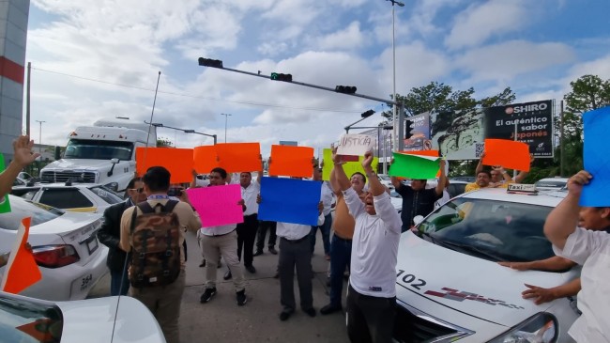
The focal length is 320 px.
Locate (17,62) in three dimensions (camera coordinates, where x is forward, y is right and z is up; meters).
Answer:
(14.21, -12.85, 4.86)

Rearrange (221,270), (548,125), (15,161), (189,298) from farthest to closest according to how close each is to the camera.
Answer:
(548,125)
(221,270)
(189,298)
(15,161)

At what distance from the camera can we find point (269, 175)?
4.38m

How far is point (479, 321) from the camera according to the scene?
215cm

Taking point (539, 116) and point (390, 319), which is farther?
point (539, 116)

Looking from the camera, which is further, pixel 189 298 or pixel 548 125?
pixel 548 125

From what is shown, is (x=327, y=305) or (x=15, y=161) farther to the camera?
(x=327, y=305)

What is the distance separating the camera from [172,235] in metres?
2.55

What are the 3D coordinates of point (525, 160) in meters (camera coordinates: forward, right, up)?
(4.33, 3.00, 0.15)

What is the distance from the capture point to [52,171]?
10578mm

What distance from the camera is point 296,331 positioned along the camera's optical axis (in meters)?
3.64

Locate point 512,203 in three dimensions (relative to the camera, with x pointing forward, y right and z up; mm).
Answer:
(3459, 2260, -347)

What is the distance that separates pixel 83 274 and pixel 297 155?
9.02 feet

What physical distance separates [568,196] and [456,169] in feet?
113

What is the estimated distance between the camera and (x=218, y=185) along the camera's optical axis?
175 inches

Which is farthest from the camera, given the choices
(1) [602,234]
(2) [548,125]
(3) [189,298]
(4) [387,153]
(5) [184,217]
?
(4) [387,153]

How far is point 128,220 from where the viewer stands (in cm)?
255

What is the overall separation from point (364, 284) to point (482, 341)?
88cm

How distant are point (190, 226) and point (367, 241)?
60.9 inches

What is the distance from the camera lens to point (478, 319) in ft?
7.10

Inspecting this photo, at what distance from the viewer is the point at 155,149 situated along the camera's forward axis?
4059 mm

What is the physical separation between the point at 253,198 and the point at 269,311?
2.31m

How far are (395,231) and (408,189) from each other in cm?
261
